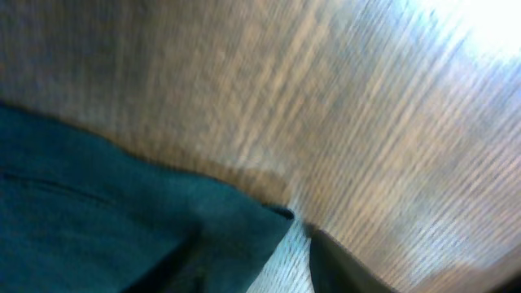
Please estimate the fingertips' distance from the black garment at (118, 224). In mm, please.
48 millimeters.

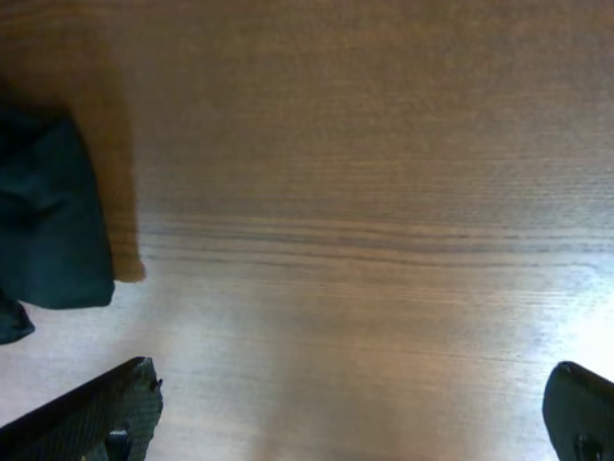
Please estimate the fingertips' distance from the black garment at (27, 238). In mm, please.
300 millimeters.

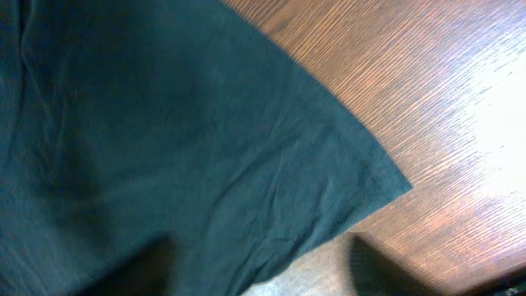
Please estimate the fingertips' distance from the black garment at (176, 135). In mm, please.
239 millimeters.

